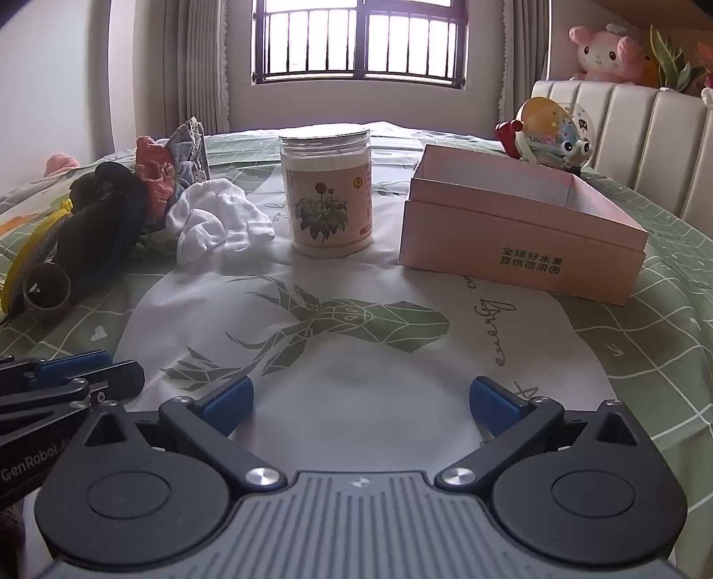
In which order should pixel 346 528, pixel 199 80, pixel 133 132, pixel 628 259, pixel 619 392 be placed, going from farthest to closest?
pixel 199 80, pixel 133 132, pixel 628 259, pixel 619 392, pixel 346 528

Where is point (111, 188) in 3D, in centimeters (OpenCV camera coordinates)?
(-22.2, -10.0, 22.0)

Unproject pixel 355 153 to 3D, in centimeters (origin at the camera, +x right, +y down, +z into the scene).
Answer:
(-0.5, -11.2, 23.6)

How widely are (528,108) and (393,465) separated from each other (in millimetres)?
888

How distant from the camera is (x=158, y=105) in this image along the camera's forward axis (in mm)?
1624

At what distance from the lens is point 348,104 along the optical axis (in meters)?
1.868

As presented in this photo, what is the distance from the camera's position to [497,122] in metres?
1.862

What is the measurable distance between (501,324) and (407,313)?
59mm

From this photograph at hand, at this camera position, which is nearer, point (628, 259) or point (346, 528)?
point (346, 528)

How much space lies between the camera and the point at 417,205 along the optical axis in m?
0.223

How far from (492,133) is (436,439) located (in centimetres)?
231.1

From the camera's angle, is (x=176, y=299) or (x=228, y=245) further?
(x=228, y=245)

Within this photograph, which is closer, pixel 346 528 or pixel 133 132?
pixel 346 528

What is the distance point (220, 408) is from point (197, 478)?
0.049 meters

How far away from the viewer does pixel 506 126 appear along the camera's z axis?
0.795 metres

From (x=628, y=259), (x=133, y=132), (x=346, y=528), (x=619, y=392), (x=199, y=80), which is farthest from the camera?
(x=199, y=80)

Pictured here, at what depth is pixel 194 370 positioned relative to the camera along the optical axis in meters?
0.156

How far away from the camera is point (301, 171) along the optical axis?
237 mm

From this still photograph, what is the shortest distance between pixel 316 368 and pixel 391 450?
0.189ft

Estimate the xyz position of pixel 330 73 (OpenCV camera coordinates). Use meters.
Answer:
(-0.209, -1.491, 1.803)

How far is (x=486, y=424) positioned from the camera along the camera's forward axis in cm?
11.6

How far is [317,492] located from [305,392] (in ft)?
0.335

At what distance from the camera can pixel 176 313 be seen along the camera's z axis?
192 mm
